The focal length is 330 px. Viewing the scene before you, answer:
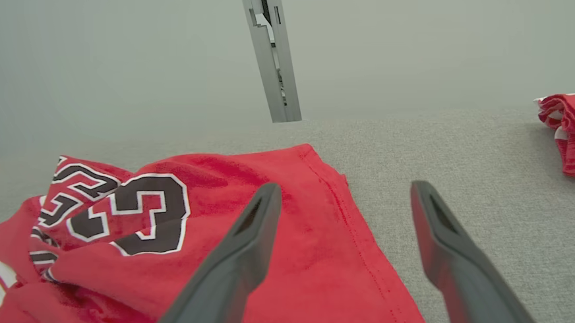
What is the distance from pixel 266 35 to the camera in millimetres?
737

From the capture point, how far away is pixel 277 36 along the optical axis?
733 millimetres

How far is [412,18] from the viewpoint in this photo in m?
0.653

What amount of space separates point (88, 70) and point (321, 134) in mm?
705

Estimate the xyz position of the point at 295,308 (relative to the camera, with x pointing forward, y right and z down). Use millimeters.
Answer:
(191, 5, 87)

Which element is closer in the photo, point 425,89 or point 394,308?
point 394,308

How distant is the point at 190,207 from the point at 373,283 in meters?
0.152

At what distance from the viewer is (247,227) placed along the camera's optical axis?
3.59 inches

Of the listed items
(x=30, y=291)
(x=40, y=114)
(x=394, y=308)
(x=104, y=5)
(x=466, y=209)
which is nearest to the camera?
(x=394, y=308)

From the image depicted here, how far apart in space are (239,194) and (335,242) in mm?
90

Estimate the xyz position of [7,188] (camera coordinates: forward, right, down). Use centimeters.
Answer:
(45.9, -36.1, 3.6)

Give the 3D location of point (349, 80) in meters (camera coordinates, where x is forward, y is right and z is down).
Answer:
(0.746, 0.143, -0.189)

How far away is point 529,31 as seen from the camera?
61.5 centimetres

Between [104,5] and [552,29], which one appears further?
[104,5]

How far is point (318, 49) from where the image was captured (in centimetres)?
72.6

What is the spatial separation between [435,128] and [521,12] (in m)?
0.443

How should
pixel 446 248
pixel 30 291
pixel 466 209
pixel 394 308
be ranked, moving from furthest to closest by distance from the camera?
pixel 466 209
pixel 30 291
pixel 394 308
pixel 446 248

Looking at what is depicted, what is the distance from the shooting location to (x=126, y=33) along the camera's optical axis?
0.791 m

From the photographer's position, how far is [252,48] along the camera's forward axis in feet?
2.472

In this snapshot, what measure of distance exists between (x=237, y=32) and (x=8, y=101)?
0.681 metres

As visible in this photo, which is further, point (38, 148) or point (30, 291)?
point (38, 148)

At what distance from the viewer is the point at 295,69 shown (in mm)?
762

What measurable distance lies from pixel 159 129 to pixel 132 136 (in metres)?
0.082
